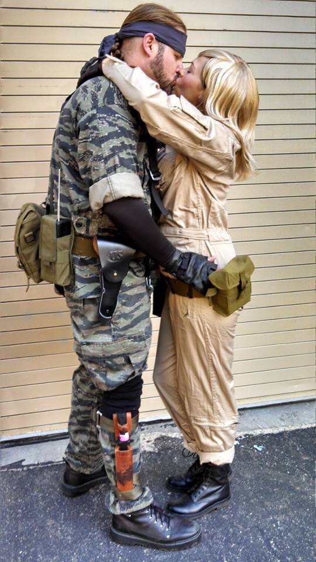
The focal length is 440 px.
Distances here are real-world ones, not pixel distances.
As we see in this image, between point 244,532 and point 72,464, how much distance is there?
0.88 metres

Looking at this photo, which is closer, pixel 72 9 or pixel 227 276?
pixel 227 276

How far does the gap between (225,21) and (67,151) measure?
5.15 ft

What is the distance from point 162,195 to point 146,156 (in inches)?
8.9

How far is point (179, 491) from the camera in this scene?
233 centimetres

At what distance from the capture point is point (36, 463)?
8.60 ft

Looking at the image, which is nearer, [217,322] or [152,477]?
[217,322]

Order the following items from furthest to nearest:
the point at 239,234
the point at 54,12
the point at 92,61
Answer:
the point at 239,234 → the point at 54,12 → the point at 92,61

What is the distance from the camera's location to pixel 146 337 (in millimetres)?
1865

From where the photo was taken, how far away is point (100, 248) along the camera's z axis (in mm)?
1696

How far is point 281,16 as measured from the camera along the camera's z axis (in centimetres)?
275

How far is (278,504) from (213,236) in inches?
55.0

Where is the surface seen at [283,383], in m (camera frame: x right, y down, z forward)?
(0.93, 0.76, 3.28)

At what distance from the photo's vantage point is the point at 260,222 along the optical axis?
2.96m

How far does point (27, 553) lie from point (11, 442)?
0.99 m

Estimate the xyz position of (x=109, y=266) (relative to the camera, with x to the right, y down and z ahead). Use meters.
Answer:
(-0.19, -0.06, 1.71)

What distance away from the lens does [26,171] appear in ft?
8.38

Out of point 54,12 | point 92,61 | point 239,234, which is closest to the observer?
point 92,61

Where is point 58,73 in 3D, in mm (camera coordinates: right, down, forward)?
(-558, -1161, 2486)

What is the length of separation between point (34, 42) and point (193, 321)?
176cm

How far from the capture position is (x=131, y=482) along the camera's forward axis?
1.90 metres

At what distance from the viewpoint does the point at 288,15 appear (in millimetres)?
2764
